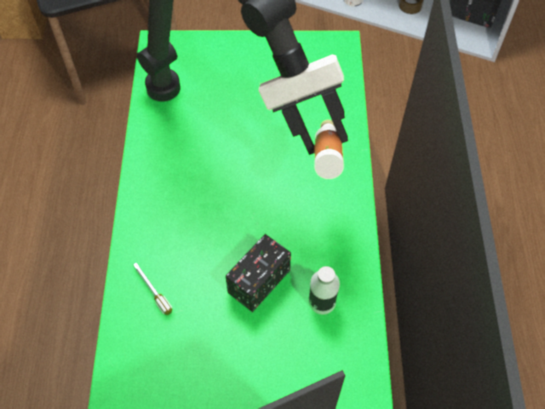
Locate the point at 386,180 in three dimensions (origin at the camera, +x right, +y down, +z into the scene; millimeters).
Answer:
(395, -84, 2391)

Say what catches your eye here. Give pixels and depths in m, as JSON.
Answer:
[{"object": "bottle", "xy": [328, 152], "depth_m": 1.172}]

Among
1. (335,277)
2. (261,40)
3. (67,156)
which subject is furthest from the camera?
(67,156)

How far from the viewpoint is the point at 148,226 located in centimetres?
143.5

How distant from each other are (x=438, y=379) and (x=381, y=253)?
0.686m

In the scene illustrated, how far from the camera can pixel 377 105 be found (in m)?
2.564

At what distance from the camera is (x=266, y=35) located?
3.637 ft

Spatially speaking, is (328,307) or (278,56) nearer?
(278,56)

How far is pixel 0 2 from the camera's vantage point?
257.2cm

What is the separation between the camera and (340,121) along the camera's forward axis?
1.207 meters

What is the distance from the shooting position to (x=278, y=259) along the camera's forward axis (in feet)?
4.281

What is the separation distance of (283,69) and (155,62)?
454mm

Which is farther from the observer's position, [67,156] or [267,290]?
[67,156]

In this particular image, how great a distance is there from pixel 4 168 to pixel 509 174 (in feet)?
5.797

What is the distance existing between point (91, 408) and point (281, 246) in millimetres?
454

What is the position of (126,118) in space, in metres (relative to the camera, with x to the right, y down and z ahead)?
(-0.537, -0.318, 2.531)

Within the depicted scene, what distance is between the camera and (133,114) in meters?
1.588

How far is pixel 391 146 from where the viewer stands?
246.5 centimetres
